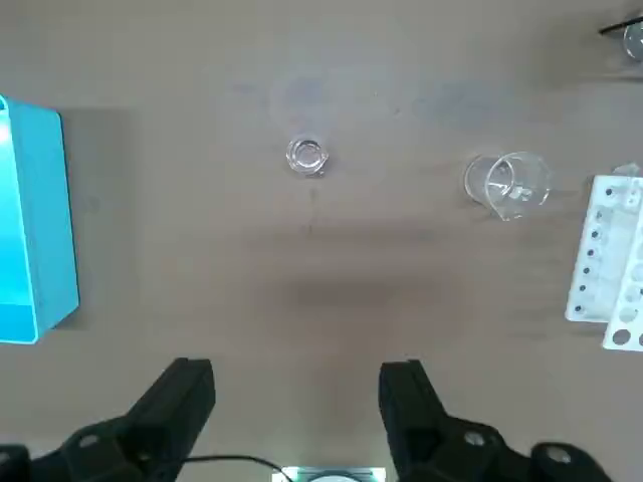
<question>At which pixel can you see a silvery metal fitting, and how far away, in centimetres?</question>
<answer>I can't spot any silvery metal fitting.</answer>
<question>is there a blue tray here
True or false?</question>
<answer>True.</answer>
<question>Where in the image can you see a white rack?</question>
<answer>(607, 276)</answer>
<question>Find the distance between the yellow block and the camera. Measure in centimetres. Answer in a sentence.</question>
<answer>I can't spot any yellow block.</answer>
